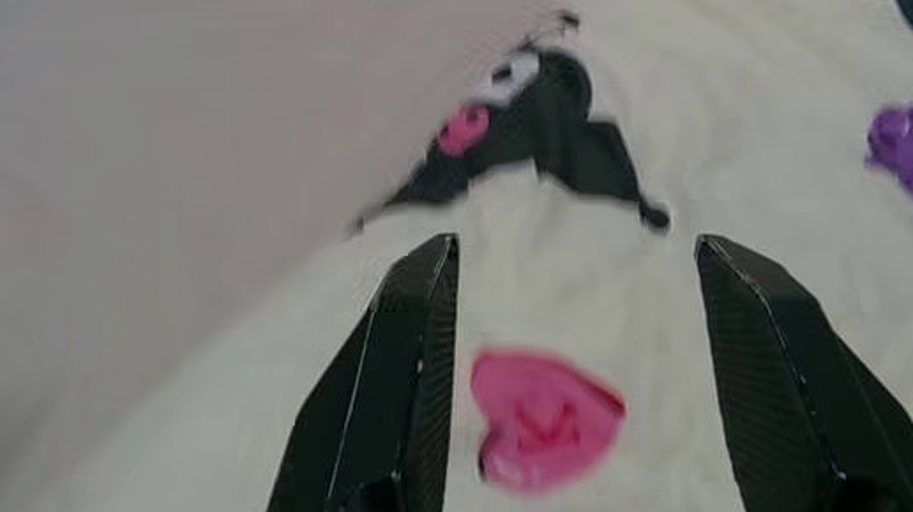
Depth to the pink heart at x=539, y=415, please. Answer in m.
0.305m
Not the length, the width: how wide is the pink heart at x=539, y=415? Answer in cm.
5.8cm
